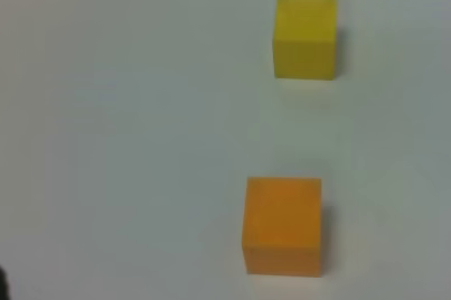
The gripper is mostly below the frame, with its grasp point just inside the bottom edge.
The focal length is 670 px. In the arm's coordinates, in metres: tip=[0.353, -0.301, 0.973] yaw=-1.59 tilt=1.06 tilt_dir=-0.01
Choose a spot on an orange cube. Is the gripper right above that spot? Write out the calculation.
Orange cube: at (283, 225)
Where the gripper would land: below the picture
Error right in the picture ~ 0.007 m
Error up in the picture ~ 0.123 m
Picture right, in the arm's axes = (cos(yaw), sin(yaw)) = (cos(-1.59), sin(-1.59)) = (-0.019, -1.000)
Picture up, in the arm's axes = (-sin(yaw), cos(yaw)) = (1.000, -0.019)
Move = error right * picture right + error up * picture up = 0.007 * (-0.019, -1.000) + 0.123 * (1.000, -0.019) = (0.123, -0.009) m
Target = tip + move = (0.353, -0.301) + (0.123, -0.009) = (0.476, -0.310) m
Distance to move = sqrt(0.123**2 + (-0.009)**2) = 0.123 m
Lined up (within 0.02 m)? 0.123 >= 0.02, so no
